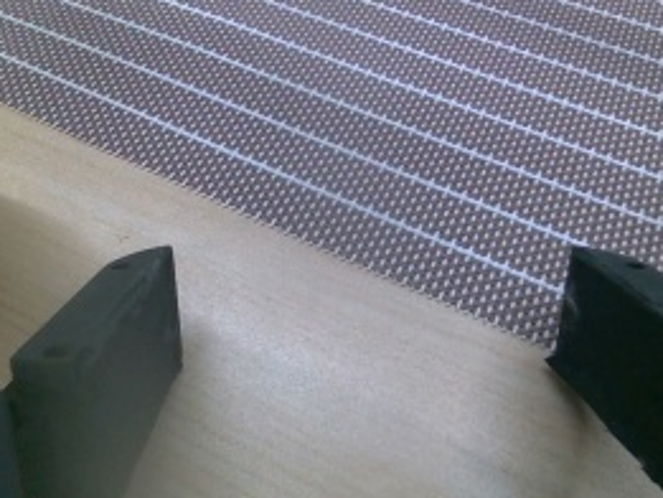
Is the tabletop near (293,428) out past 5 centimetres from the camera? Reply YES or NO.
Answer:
YES
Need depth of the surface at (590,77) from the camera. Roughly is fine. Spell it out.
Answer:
Fourteen centimetres
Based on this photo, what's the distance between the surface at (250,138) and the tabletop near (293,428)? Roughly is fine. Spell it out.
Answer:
Seven centimetres
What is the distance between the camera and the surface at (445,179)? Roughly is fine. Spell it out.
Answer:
Thirteen centimetres
